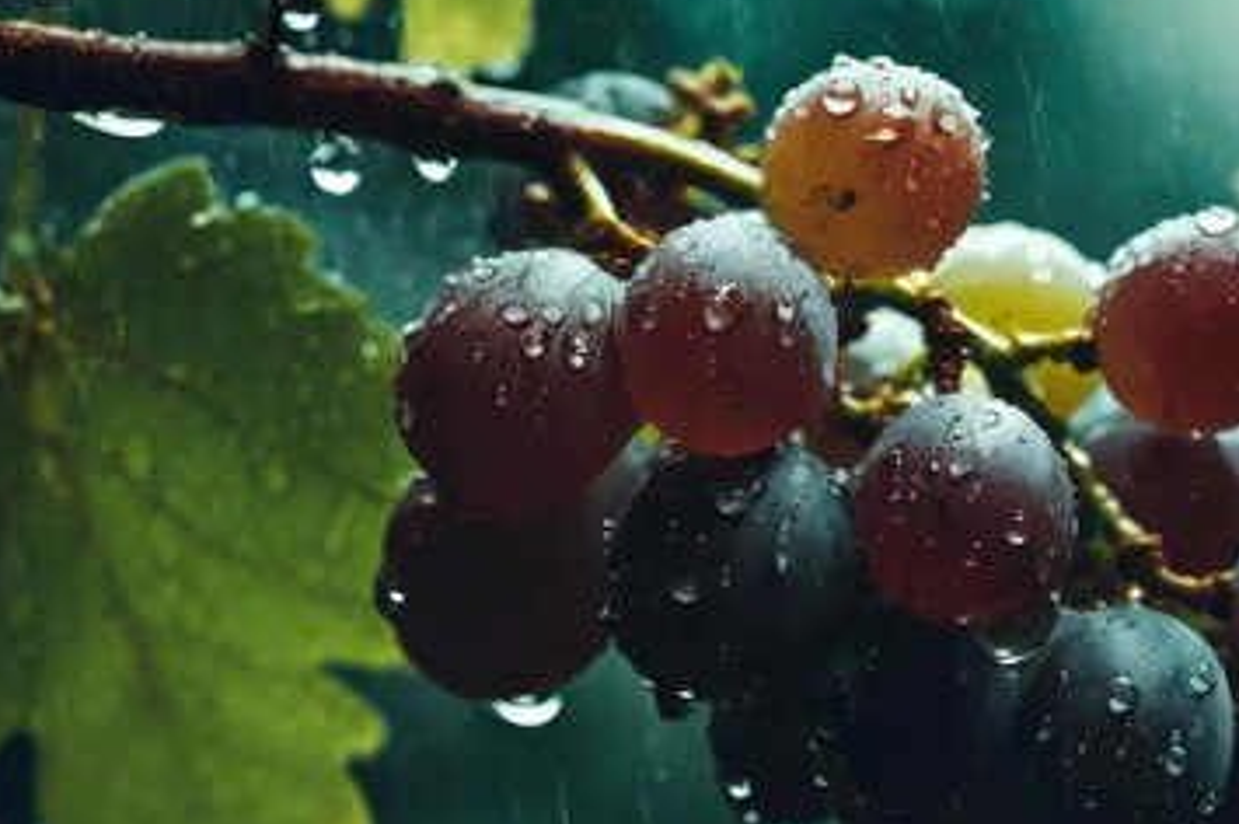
the yellow grape at 874,169 breadth (millimetres) = 17
the yellow grape at 874,169 depth (from camera) (millimetres) = 260
